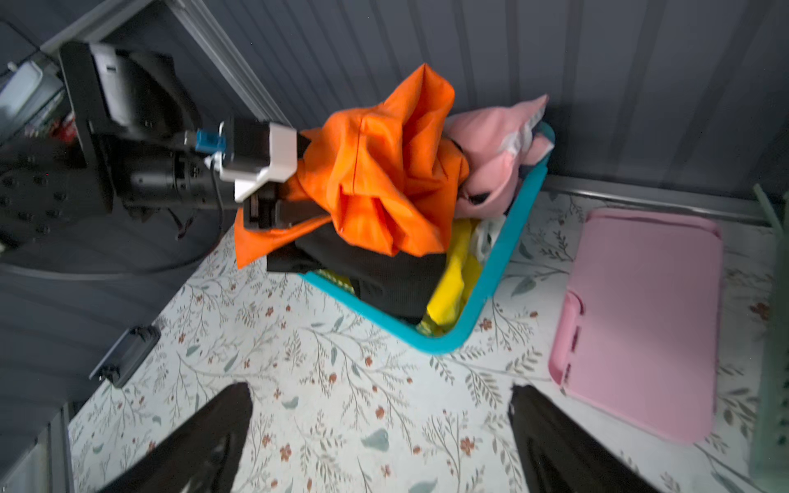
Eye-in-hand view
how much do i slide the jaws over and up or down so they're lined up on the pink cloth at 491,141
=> Right: 9.4 centimetres and up: 5.3 centimetres
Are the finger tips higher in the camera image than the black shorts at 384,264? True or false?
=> False
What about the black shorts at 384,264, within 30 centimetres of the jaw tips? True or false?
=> True
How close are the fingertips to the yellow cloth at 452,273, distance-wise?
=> 16.7 centimetres
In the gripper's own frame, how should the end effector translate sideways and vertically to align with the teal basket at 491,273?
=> Right: 9.2 centimetres and down: 4.2 centimetres
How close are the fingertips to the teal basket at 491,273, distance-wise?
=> 17.3 centimetres
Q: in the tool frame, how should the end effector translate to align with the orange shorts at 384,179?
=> Left: 0.1 centimetres and up: 4.1 centimetres
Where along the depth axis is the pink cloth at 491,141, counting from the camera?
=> 24.6 centimetres
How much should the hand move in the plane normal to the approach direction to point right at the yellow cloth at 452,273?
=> Right: 6.0 centimetres and down: 4.7 centimetres
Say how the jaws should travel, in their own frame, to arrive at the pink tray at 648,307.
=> Right: 23.7 centimetres, down: 7.2 centimetres and forward: 13.7 centimetres
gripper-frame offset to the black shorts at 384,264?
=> Left: 0.1 centimetres, down: 3.5 centimetres and forward: 14.5 centimetres
